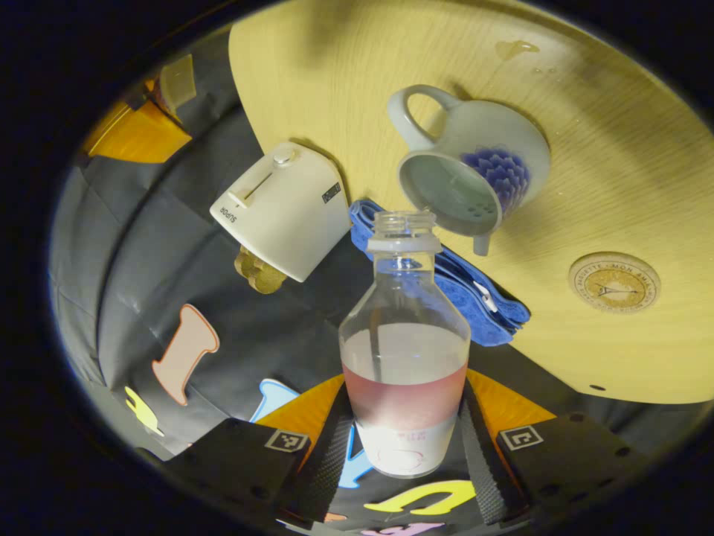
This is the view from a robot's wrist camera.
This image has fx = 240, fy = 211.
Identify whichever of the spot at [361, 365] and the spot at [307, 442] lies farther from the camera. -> spot at [361, 365]
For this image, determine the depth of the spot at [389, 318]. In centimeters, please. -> 8.8
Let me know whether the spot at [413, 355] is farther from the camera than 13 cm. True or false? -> false
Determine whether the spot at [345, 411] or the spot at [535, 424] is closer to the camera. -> spot at [535, 424]
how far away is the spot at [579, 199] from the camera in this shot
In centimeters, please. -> 10.6
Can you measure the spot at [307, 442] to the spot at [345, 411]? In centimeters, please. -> 4.1
